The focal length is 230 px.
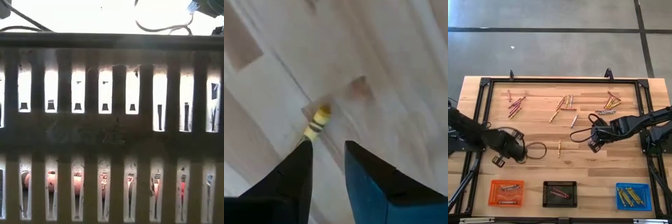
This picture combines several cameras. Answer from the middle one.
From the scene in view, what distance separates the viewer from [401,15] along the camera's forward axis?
0.399ft

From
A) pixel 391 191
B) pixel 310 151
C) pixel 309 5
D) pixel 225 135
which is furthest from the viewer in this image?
pixel 225 135

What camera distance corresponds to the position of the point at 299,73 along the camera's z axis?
0.13m

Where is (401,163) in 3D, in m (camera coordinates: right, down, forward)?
(0.043, 0.034, 0.157)

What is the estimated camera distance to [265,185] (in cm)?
6.2

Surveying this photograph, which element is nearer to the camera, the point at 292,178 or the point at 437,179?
the point at 292,178

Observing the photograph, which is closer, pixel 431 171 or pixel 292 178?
pixel 292 178

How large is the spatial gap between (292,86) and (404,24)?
2.76 inches

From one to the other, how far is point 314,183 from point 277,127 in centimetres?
5.0

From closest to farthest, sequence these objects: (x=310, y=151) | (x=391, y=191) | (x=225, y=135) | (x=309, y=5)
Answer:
(x=391, y=191) → (x=310, y=151) → (x=309, y=5) → (x=225, y=135)

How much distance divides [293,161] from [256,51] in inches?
3.09

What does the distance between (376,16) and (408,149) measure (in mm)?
84

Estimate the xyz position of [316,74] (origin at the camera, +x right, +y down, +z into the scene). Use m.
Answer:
(-0.012, -0.022, 0.134)

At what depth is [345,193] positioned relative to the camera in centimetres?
16.8

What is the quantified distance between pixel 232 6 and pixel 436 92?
12.4cm

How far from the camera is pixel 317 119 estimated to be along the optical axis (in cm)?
14.0

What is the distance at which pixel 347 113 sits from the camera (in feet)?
0.47

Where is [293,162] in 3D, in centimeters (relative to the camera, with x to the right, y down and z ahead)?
(-1.5, 1.7, 7.8)

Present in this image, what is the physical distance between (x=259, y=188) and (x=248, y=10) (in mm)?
101

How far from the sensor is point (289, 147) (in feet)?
0.50

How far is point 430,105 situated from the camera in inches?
5.54

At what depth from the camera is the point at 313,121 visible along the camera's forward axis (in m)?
0.14
